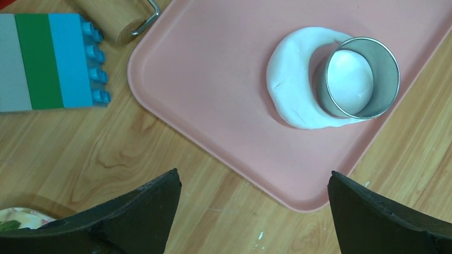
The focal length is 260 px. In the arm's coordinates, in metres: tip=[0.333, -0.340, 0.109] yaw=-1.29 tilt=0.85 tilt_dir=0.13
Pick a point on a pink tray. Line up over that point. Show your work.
Pink tray: at (213, 77)
Going straight down, the gripper lands at: (236, 159)
Offset right in the picture ~ -0.023 m
Offset up in the picture ~ 0.073 m
Picture right, in the arm's axes = (cos(yaw), sin(yaw)) = (cos(-1.29), sin(-1.29)) = (0.277, -0.961)
Picture up, in the arm's axes = (-sin(yaw), cos(yaw)) = (0.961, 0.277)
Move = offset right * picture right + offset up * picture up = -0.023 * (0.277, -0.961) + 0.073 * (0.961, 0.277) = (0.064, 0.042) m
Goal = tip + move = (0.333, -0.340) + (0.064, 0.042) = (0.397, -0.298) m
Distance to move = sqrt(0.064**2 + 0.042**2) = 0.077 m
Already lined up (within 0.02 m)? 0.077 >= 0.02, so no
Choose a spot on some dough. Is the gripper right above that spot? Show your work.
Dough: at (294, 83)
Going straight down, the gripper lands at: (236, 159)
Offset right in the picture ~ 0.048 m
Offset up in the picture ~ 0.068 m
Picture right, in the arm's axes = (cos(yaw), sin(yaw)) = (cos(-1.29), sin(-1.29)) = (0.277, -0.961)
Picture up, in the arm's axes = (-sin(yaw), cos(yaw)) = (0.961, 0.277)
Move = offset right * picture right + offset up * picture up = 0.048 * (0.277, -0.961) + 0.068 * (0.961, 0.277) = (0.079, -0.027) m
Goal = tip + move = (0.333, -0.340) + (0.079, -0.027) = (0.412, -0.367) m
Distance to move = sqrt(0.079**2 + (-0.027)**2) = 0.083 m
Lined up (within 0.02 m)? 0.083 >= 0.02, so no
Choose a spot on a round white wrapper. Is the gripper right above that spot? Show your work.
Round white wrapper: at (350, 80)
Going straight down, the gripper lands at: (236, 159)
Offset right in the picture ~ 0.110 m
Offset up in the picture ~ 0.077 m
Picture right, in the arm's axes = (cos(yaw), sin(yaw)) = (cos(-1.29), sin(-1.29)) = (0.277, -0.961)
Picture up, in the arm's axes = (-sin(yaw), cos(yaw)) = (0.961, 0.277)
Move = offset right * picture right + offset up * picture up = 0.110 * (0.277, -0.961) + 0.077 * (0.961, 0.277) = (0.104, -0.084) m
Goal = tip + move = (0.333, -0.340) + (0.104, -0.084) = (0.437, -0.424) m
Distance to move = sqrt(0.104**2 + (-0.084)**2) = 0.134 m
Lined up (within 0.02 m)? 0.134 >= 0.02, so no
